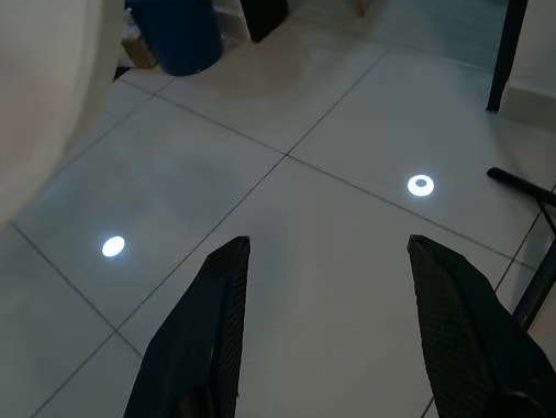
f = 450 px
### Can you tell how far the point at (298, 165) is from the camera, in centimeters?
Close to 107.9 cm.

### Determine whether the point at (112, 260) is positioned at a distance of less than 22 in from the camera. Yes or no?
No

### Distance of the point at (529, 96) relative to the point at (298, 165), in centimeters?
Looks like 53.0 cm.

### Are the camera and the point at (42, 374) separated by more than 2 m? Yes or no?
No

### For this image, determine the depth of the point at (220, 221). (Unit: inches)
40.4 in from the camera.

